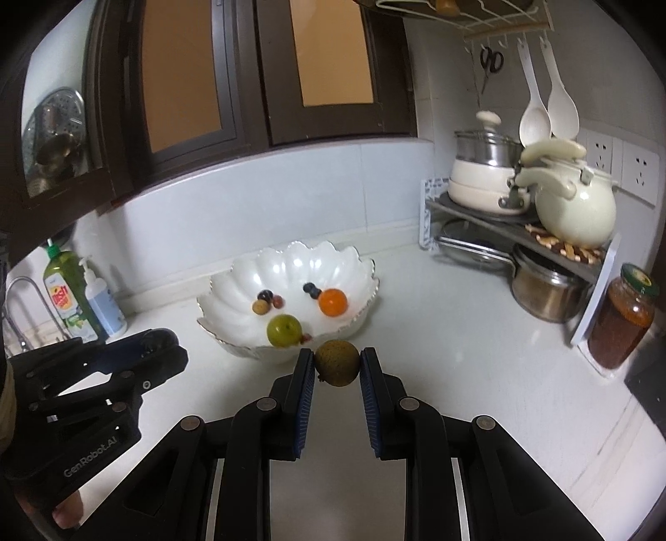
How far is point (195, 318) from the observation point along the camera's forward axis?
44.2cm

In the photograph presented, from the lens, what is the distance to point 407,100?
0.488 meters

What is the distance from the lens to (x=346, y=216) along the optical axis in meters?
0.538

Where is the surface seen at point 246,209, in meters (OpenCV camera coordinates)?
(-0.178, -0.152, 0.467)

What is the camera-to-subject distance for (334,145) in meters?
0.468

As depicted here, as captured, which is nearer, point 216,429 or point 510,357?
point 216,429

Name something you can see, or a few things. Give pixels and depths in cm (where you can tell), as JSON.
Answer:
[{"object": "tap", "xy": [23, 342]}, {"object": "brown round fruit", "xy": [336, 363], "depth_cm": 11.0}, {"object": "bowl", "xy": [250, 271], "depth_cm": 47.1}]

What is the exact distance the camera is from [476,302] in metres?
0.397

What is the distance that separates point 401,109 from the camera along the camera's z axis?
0.499 meters

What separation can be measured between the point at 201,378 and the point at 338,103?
0.597 metres

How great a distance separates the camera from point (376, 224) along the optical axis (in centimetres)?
56.9

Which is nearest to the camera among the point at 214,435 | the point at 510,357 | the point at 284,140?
the point at 214,435

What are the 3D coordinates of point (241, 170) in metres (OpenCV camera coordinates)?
(-0.181, -0.218, 0.426)

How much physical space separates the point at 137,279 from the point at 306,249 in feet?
1.315

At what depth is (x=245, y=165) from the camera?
42.4cm

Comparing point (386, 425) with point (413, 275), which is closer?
point (386, 425)

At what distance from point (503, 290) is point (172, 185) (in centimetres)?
66.5

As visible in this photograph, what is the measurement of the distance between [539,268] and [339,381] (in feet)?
1.202
